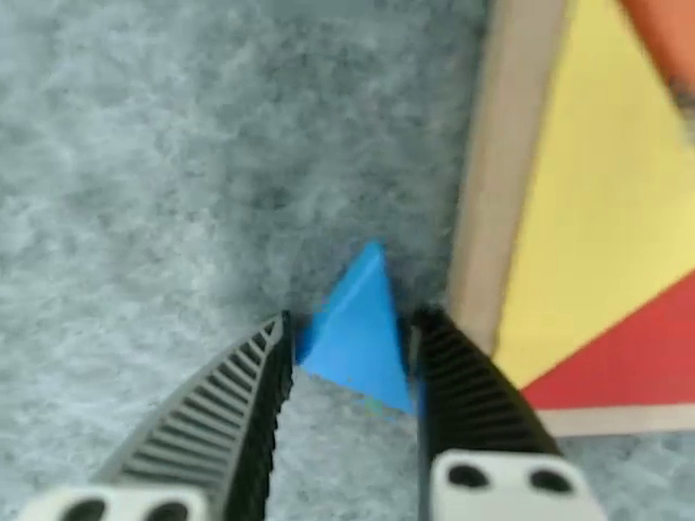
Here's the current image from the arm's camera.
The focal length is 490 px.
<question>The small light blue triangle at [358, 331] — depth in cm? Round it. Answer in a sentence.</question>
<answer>Its depth is about 11 centimetres.</answer>
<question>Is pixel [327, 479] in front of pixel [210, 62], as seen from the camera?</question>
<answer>no</answer>
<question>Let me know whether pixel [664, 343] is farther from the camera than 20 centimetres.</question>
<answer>no</answer>
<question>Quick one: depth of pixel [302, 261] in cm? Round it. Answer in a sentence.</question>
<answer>It's 11 centimetres away.</answer>
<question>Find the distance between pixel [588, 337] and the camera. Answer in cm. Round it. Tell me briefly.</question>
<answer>Maybe 12 centimetres.</answer>
